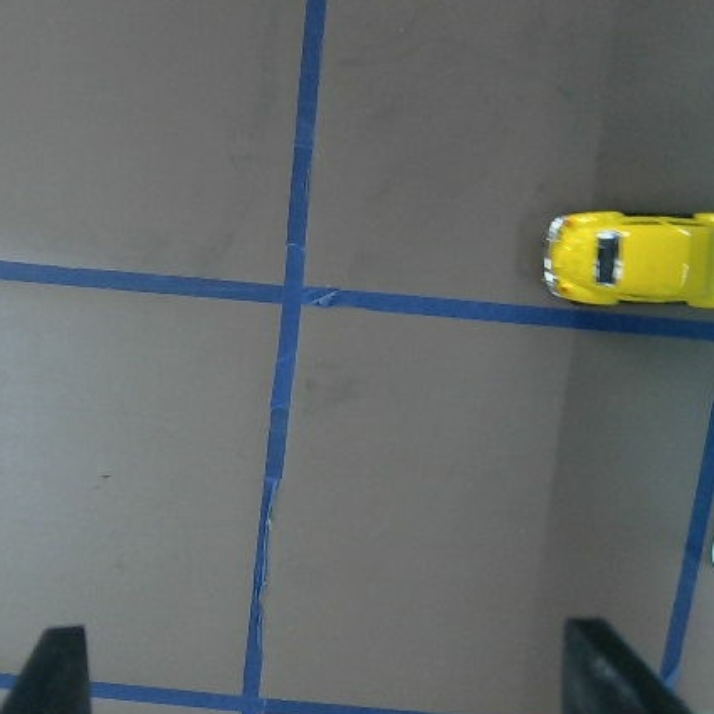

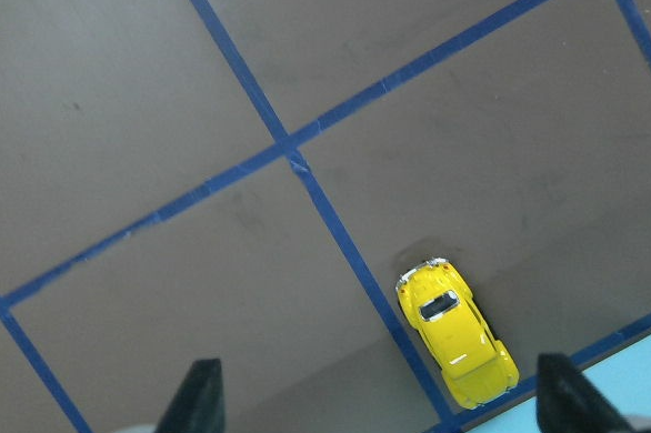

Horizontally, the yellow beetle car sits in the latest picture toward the right.
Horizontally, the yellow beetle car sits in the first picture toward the right.
